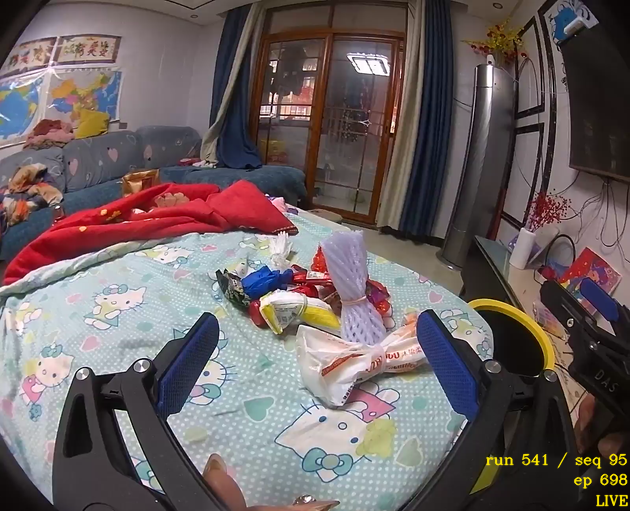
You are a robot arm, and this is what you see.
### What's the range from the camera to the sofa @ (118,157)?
170.4 cm.

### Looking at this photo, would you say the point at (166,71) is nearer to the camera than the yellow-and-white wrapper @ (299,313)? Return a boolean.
False

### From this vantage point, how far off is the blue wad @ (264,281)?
30.4 cm.

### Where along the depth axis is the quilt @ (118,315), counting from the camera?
24.7 cm.

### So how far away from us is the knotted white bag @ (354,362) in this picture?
20.5 cm.

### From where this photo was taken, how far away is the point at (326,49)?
195.4 cm.

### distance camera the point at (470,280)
119.4 cm.

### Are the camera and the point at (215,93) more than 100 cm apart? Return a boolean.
True

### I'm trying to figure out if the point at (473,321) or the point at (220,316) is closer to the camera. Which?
The point at (220,316).

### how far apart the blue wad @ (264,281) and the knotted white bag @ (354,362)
15.5 cm.

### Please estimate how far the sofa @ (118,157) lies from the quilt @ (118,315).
245.7 cm.

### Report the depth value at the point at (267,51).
217.2 cm.

